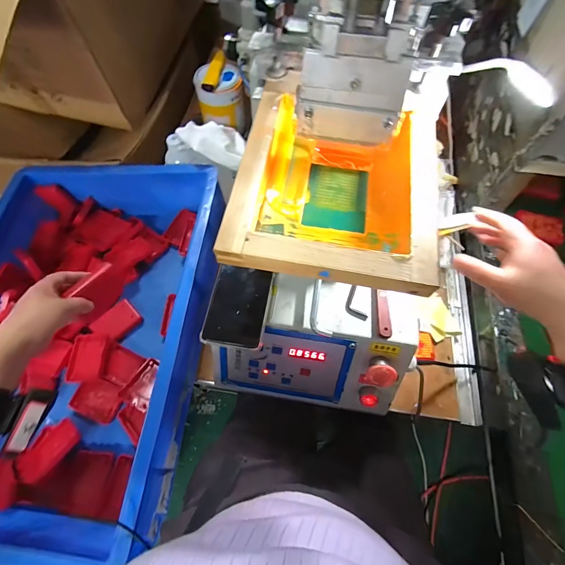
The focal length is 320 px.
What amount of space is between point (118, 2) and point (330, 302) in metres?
0.673

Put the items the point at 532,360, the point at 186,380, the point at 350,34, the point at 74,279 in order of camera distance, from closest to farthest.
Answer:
the point at 350,34 < the point at 532,360 < the point at 74,279 < the point at 186,380

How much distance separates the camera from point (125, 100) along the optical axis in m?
0.693

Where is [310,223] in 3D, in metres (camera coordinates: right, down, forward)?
(0.029, -0.061, 0.333)

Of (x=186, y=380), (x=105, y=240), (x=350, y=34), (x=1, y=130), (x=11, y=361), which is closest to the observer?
(x=350, y=34)

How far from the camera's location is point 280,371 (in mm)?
473

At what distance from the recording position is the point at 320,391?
484mm

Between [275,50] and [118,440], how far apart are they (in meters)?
0.585

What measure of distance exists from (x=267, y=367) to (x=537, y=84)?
0.449 metres

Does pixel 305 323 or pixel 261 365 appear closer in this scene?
pixel 305 323

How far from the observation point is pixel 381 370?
0.412 meters

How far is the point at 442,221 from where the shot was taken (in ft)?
2.298

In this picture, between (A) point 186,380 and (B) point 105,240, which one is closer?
(A) point 186,380

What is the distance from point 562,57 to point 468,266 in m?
0.360

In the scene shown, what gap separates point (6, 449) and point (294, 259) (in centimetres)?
34.7

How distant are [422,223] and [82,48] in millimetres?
654

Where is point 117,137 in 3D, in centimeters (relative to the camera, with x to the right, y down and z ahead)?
(-39.4, -34.8, 76.7)

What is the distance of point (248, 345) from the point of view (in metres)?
0.399

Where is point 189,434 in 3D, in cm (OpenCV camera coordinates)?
(-32.9, 53.3, 112.7)

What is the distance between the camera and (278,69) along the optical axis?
402 mm

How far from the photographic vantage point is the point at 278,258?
0.291 metres

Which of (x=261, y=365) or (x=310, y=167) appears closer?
(x=310, y=167)

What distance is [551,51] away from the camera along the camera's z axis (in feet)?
1.510
